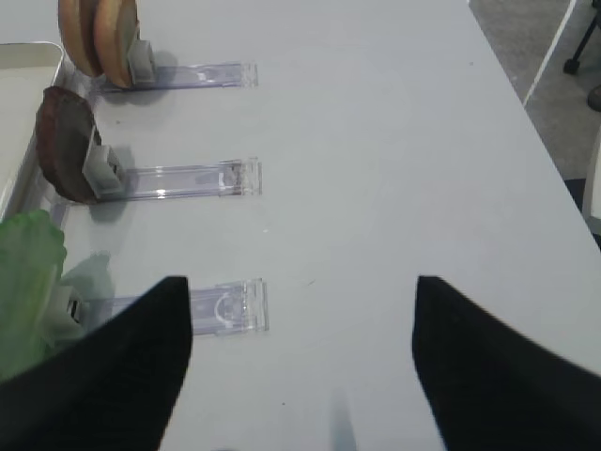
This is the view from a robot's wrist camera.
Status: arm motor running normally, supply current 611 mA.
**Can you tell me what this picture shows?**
A white tabletop holds three clear plastic strips on the left, with brown rounded pieces and a leafy green piece standing in white holders, and dark blurry gripper fingers at the bottom.

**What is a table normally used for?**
A table is normally used for holding things on a flat surface while people work or eat.

**Estimate how far the lettuce leaf at <29, 281> lies from the spot at pixel <128, 24> in the physical scene. Tell me briefly.**
approx 253 millimetres

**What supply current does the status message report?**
The reported supply current is 611 mA.

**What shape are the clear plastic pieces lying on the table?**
Long, flat rectangles

